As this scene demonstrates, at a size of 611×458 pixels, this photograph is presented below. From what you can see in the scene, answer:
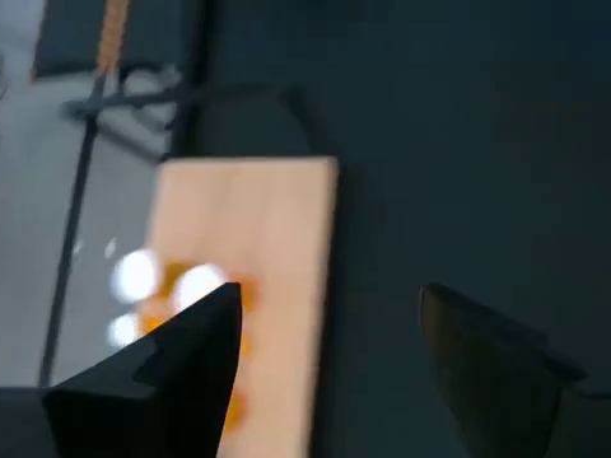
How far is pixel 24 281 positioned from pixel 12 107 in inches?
34.98

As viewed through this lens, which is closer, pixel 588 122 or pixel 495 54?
pixel 588 122

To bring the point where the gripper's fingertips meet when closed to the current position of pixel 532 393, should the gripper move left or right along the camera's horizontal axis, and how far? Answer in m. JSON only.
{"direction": "right", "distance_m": 0.028}

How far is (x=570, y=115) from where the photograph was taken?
1.227ft

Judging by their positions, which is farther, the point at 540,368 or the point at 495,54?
the point at 495,54

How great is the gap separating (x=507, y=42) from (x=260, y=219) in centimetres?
29.3

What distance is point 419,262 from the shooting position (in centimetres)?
39.0

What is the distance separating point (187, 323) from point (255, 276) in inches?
12.39

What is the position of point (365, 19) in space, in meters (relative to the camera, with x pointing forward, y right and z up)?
(0.456, 0.066, 0.230)

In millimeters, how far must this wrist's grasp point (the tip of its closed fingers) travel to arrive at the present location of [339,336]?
304

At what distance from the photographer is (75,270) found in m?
1.618

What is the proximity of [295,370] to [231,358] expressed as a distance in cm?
28.7

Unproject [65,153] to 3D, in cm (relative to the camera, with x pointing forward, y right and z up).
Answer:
(176.9, -105.8, 33.3)

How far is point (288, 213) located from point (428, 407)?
8.47 inches

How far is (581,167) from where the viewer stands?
36.4 centimetres

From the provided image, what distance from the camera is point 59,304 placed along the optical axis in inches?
63.50

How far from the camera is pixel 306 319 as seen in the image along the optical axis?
0.369m

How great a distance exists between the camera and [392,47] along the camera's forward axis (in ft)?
1.443

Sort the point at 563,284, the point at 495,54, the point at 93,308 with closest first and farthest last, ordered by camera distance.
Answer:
1. the point at 563,284
2. the point at 495,54
3. the point at 93,308

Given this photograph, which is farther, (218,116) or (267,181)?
(218,116)

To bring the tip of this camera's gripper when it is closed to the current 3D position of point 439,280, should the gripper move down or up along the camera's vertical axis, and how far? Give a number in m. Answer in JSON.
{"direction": "down", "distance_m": 0.027}

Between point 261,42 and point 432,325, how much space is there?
18.71 inches

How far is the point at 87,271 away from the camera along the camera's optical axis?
1.597 meters

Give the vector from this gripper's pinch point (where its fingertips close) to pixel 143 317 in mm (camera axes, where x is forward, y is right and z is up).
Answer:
(247, -149, -58)

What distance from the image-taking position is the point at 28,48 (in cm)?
199.2

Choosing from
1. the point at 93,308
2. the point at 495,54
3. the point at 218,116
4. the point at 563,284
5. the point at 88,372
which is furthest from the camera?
the point at 93,308

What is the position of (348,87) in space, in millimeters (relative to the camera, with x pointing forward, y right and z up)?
(447, 45, 153)
